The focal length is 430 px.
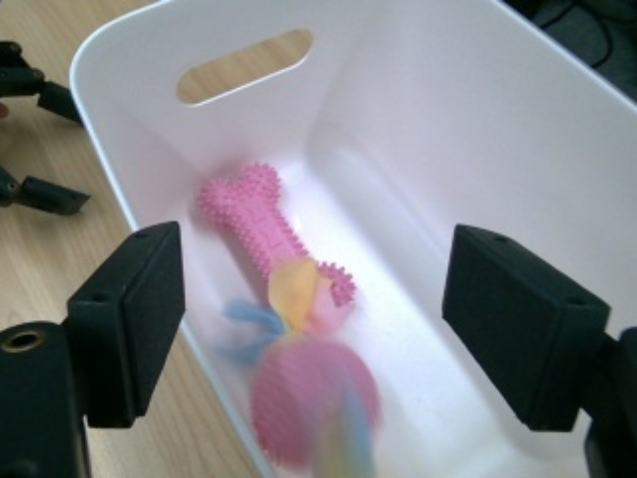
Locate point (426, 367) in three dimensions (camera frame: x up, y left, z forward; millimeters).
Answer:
(-76, -64, 264)

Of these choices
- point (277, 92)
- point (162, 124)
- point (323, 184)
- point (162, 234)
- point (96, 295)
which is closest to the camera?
point (96, 295)

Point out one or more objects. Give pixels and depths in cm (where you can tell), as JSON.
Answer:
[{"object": "pink bone", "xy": [257, 226], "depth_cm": 26.8}, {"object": "white tub", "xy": [556, 150], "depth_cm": 20.8}, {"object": "blurred pink toy", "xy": [311, 397]}]

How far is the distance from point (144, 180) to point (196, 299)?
8.2 cm

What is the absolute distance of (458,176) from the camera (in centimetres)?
26.2

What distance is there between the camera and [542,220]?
0.23 meters

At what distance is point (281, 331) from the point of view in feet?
0.84

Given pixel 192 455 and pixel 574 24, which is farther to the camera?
pixel 574 24

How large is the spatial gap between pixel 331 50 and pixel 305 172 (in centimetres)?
9.0

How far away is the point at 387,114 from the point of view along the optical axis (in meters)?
0.28

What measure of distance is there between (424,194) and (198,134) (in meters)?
0.15

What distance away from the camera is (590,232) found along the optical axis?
8.28 inches

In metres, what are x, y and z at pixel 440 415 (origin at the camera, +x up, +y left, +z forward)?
(-0.100, -0.069, 0.252)

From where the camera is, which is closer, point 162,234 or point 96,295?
point 96,295

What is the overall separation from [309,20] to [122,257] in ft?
0.63

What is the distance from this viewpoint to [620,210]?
0.20m

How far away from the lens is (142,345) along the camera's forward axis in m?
0.07

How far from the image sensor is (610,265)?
20.9 cm
